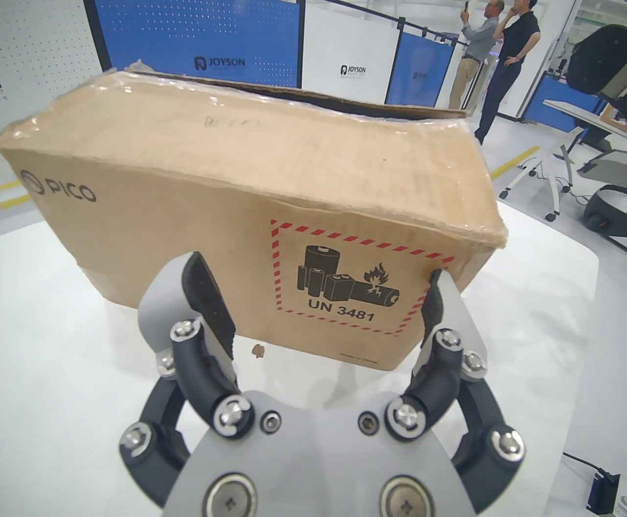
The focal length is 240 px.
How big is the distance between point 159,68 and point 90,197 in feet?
6.647

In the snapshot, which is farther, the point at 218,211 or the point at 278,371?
the point at 278,371

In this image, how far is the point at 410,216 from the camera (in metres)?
0.106

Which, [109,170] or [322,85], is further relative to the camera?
[322,85]

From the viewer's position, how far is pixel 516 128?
4.182 m

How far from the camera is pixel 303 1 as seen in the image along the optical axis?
174.1 cm

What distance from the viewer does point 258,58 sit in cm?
179.9

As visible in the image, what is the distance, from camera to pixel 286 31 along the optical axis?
1805 millimetres

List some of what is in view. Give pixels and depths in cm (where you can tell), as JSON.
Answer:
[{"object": "red-hatched battery warning label", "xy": [342, 289]}, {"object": "box", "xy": [244, 161], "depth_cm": 12.7}]

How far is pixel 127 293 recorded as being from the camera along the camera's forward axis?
218mm

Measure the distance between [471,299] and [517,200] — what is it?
2.280m

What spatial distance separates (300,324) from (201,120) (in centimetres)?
16.4

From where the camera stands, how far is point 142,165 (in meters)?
0.125

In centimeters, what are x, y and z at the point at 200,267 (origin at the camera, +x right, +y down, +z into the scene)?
(-5.3, 0.4, 10.3)

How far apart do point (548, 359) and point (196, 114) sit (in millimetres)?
410

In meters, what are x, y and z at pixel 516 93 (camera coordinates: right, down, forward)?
(4.321, -3.628, 4.716)

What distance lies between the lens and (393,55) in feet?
8.599

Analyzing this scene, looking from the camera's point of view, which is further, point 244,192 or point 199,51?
point 199,51
